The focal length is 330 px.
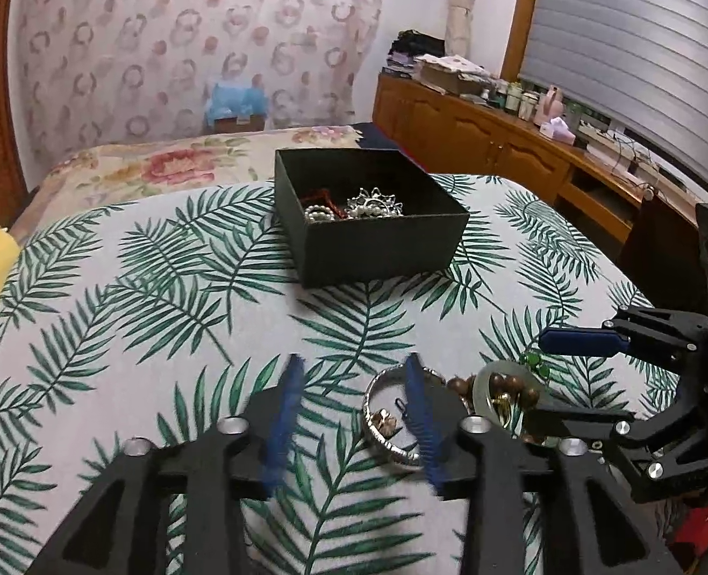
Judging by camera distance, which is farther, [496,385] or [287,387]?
[496,385]

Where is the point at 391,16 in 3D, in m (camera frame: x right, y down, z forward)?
(0.253, -1.817, 1.665)

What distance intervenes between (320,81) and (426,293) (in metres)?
2.069

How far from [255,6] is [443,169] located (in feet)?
4.878

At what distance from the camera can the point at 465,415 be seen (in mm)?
86

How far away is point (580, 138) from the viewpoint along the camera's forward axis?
49.70 inches

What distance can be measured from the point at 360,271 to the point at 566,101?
6.089 feet

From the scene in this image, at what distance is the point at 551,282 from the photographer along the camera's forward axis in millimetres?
288

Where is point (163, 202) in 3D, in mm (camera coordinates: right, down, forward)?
(-192, -85, 286)

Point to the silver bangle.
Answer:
[393,424]

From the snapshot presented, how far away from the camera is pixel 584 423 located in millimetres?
111

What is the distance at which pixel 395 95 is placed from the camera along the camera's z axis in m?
1.892

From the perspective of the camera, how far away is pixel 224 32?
1.377m

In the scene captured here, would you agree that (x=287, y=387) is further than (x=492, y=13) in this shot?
No

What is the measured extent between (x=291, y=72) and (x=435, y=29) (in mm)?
1098

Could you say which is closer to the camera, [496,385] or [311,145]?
[496,385]

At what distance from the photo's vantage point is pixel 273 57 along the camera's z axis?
1.615m

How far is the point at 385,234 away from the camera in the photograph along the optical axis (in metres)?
0.220
